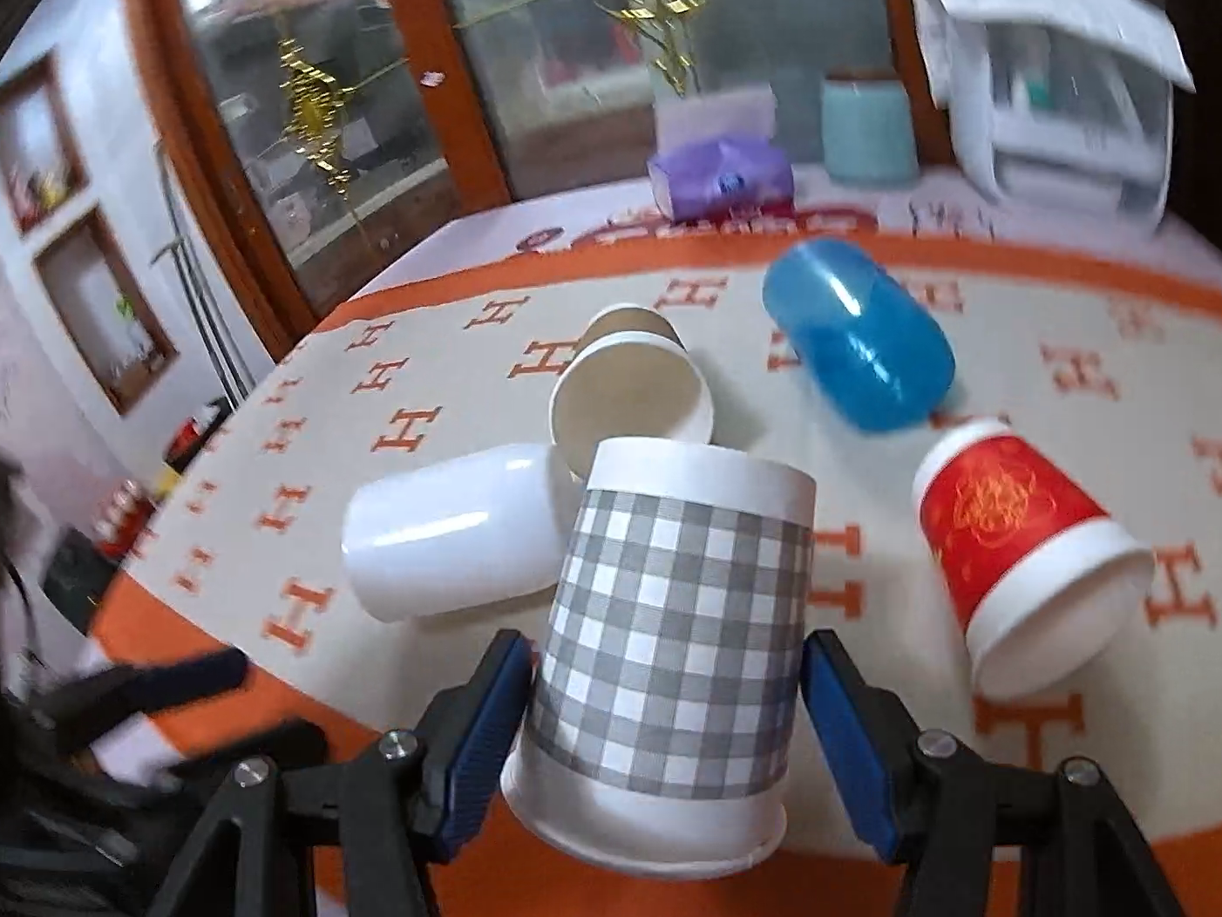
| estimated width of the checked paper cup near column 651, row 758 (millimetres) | 53 |
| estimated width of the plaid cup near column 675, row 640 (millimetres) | 53 |
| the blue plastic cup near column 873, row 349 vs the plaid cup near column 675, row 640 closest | plaid cup |
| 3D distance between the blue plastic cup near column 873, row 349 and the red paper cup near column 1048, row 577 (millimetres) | 137 |
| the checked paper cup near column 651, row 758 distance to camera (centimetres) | 9.0 |
